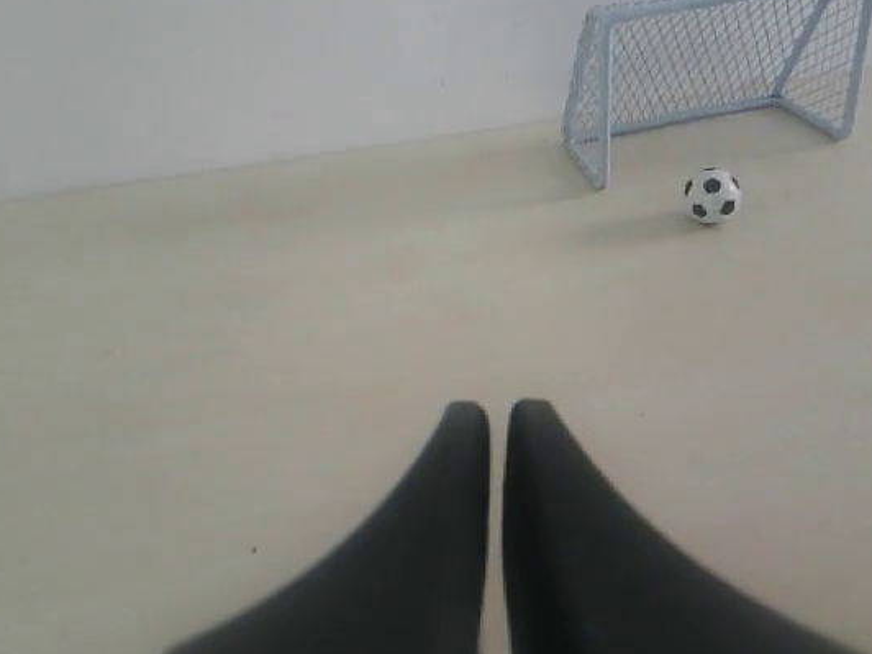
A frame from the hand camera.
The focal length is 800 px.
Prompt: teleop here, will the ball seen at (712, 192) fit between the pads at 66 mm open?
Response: Yep.

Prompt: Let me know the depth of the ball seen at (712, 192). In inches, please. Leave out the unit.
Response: 20.6

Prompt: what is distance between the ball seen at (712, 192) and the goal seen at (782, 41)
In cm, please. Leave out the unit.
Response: 21.7

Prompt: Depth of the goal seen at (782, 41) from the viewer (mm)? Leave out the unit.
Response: 662

